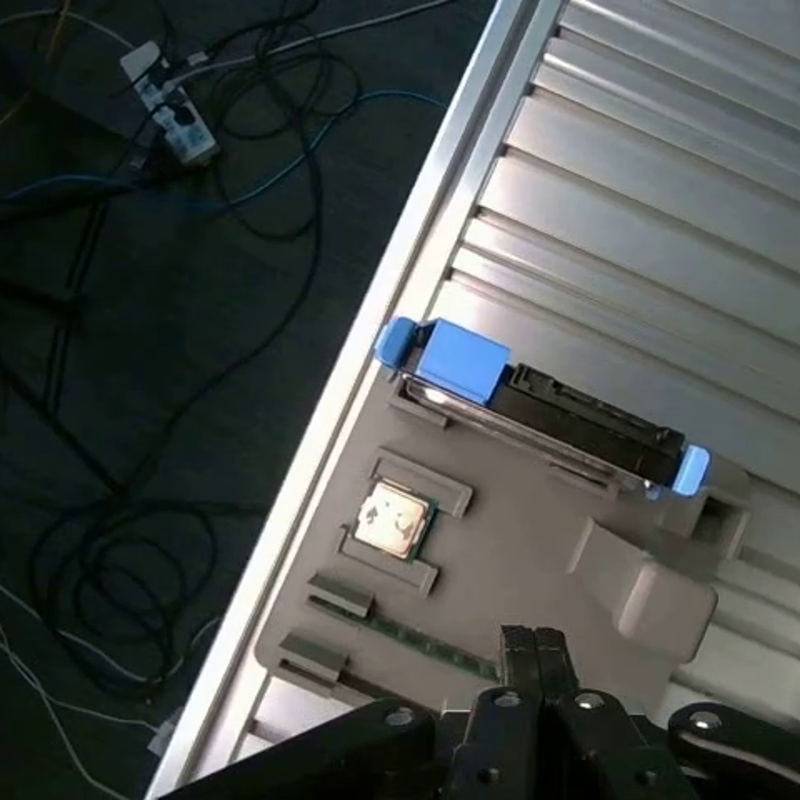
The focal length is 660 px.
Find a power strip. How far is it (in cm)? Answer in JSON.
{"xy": [190, 140], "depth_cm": 114.8}
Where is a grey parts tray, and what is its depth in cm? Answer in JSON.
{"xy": [529, 545], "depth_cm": 36.3}
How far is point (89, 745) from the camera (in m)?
1.157
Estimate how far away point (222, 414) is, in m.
1.162
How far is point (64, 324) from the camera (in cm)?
115.5
